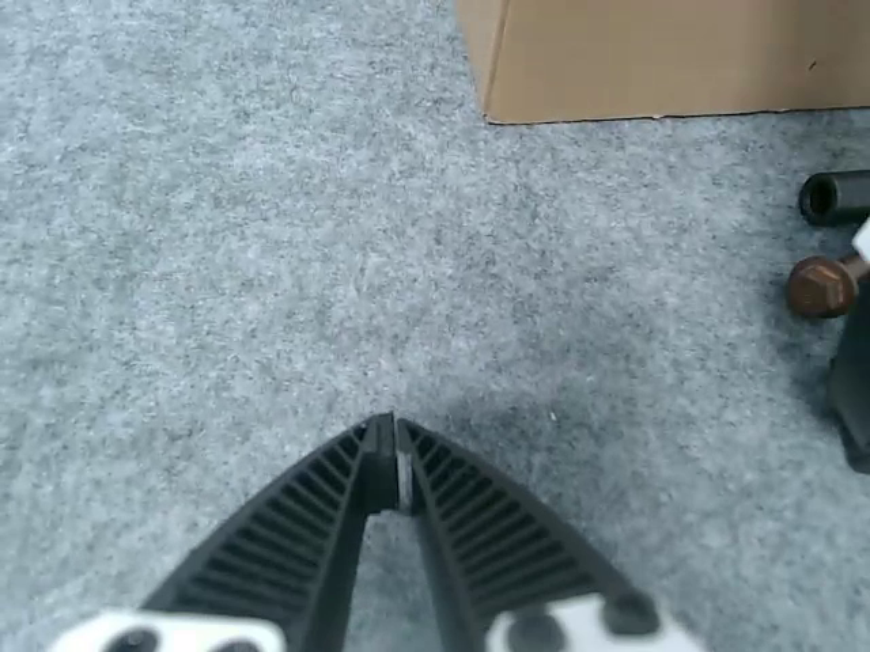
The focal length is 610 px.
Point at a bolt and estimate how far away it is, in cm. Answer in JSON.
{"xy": [823, 284], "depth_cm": 19.0}
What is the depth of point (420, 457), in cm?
11.8
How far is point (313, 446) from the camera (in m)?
0.17
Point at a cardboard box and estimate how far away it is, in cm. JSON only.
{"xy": [551, 60], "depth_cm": 20.4}
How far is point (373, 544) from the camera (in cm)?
16.3
